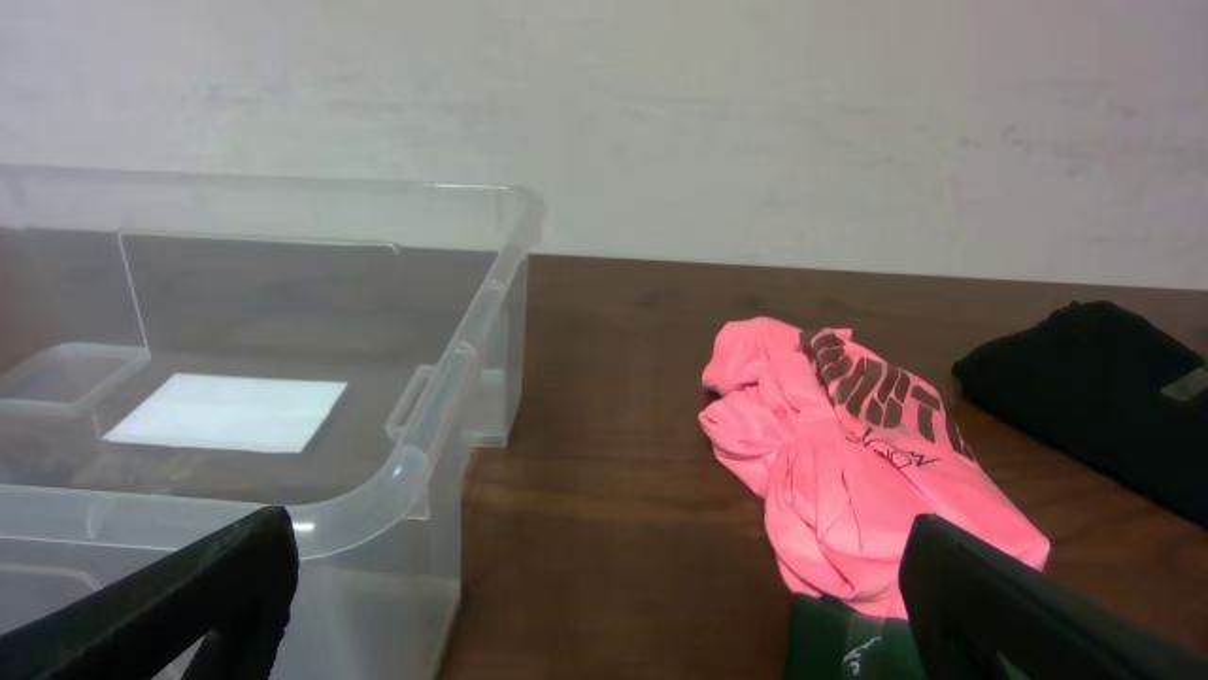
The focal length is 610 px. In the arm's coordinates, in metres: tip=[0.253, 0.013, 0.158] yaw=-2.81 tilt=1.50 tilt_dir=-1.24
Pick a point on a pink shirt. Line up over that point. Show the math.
Pink shirt: pixel (852, 444)
Going straight down, the gripper lands: below the image
Gap right in the image ≈ 0.126 m
Gap up in the image ≈ 0.183 m
Image right, in the arm's axes = (cos(yaw), sin(yaw)) = (cos(-2.81), sin(-2.81)) = (-0.946, -0.326)
Image up, in the arm's axes = (-sin(yaw), cos(yaw)) = (0.326, -0.946)
Move = gap right * image right + gap up * image up = 0.126 * (-0.946, -0.326) + 0.183 * (0.326, -0.946) = (-0.060, -0.214) m
Goal = tip + move = (0.253, 0.013) + (-0.060, -0.214) = (0.193, -0.201) m
Distance to move = sqrt((-0.060)^2 + (-0.214)^2) = 0.222 m
Lined up to begin with (within 0.02 m)? 0.222 >= 0.02, so no
